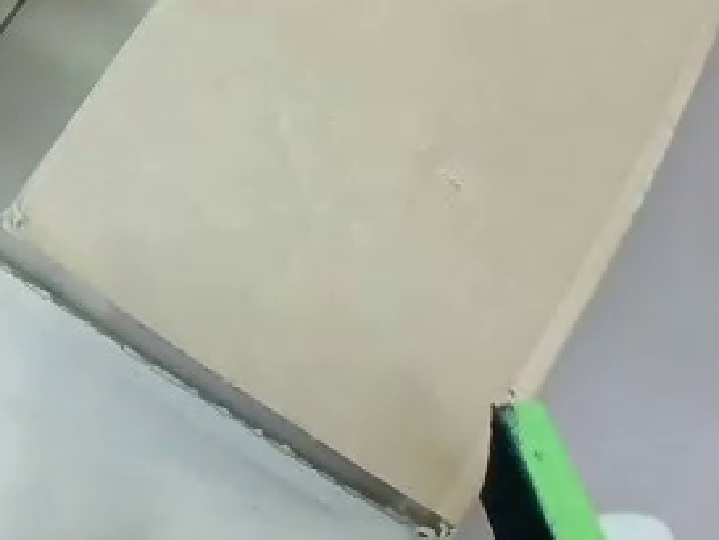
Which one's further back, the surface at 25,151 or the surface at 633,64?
The surface at 25,151 is the farther one.
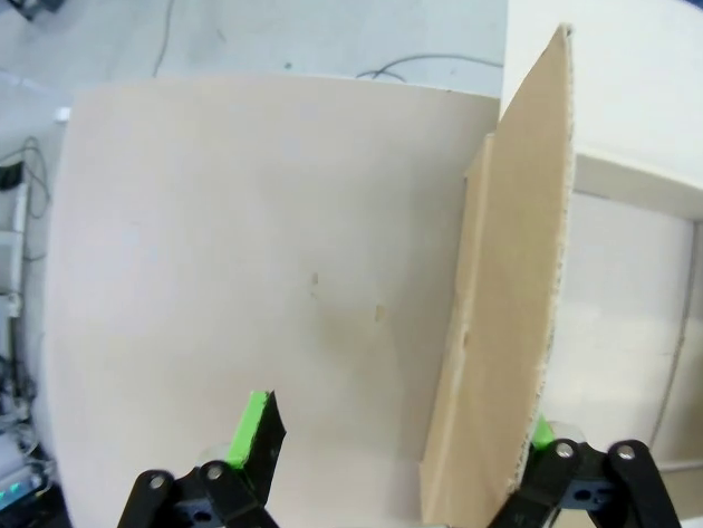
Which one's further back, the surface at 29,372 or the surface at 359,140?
The surface at 29,372 is the farther one.
